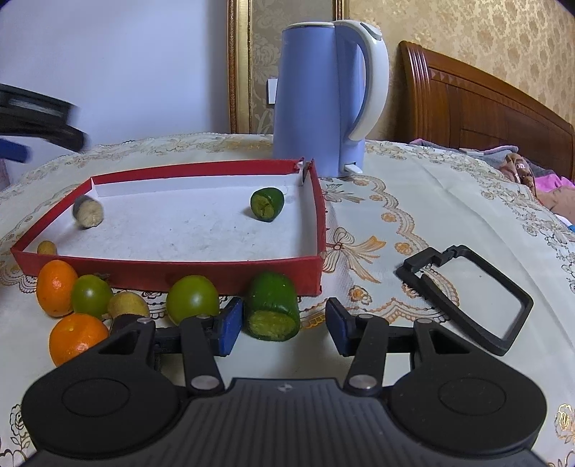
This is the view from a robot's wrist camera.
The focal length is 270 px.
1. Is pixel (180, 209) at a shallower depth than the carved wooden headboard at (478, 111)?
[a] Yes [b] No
a
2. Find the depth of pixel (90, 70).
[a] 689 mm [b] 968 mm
a
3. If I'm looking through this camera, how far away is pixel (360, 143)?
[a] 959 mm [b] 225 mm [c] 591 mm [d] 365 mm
d
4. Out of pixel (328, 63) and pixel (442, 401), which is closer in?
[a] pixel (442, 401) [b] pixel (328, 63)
a
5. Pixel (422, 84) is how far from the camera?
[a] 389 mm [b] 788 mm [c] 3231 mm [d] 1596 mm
b
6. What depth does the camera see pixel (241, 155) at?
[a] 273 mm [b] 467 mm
b
